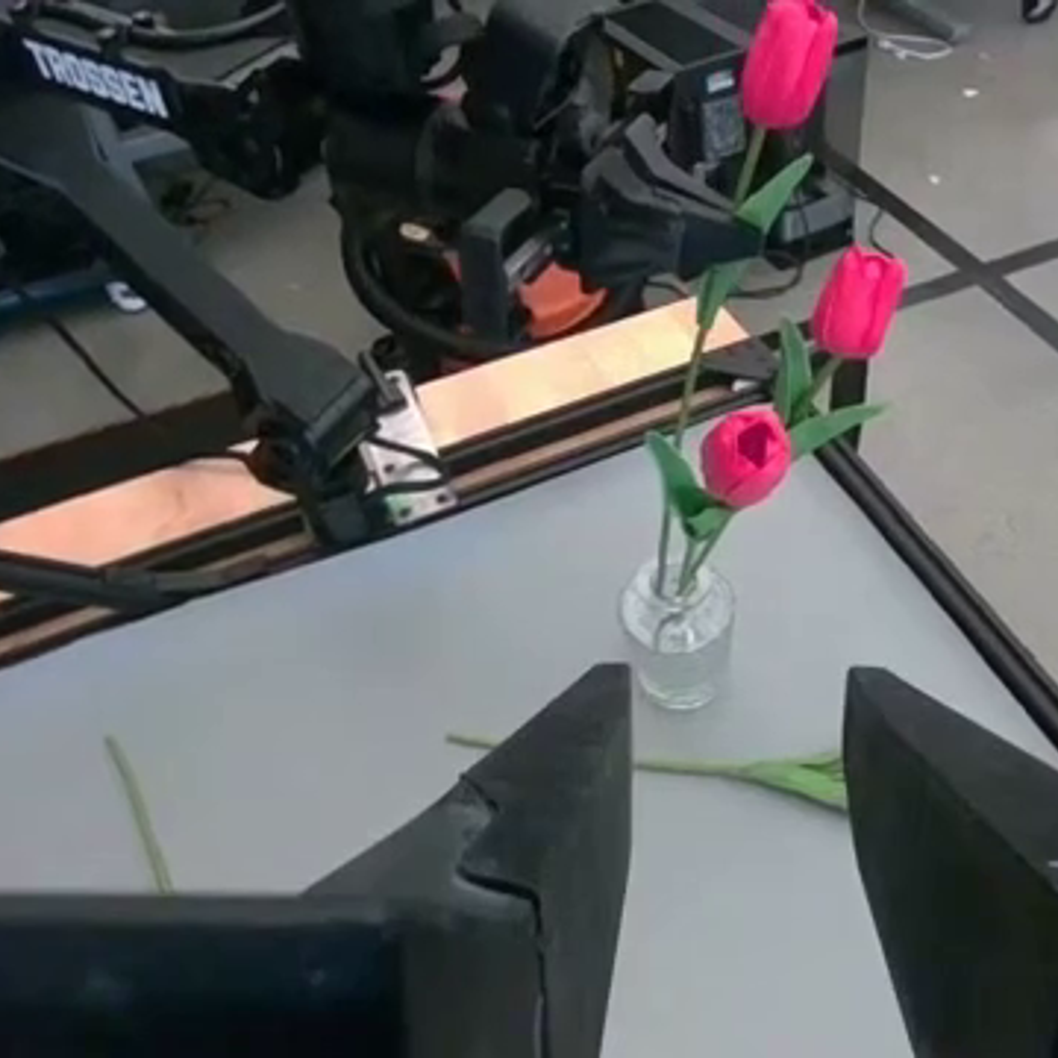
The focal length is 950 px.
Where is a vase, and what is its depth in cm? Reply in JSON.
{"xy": [680, 627], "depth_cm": 56.8}
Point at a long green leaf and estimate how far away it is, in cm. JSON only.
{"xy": [821, 427], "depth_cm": 44.2}
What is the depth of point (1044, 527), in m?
1.805
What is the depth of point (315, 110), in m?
0.432
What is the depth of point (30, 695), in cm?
65.3
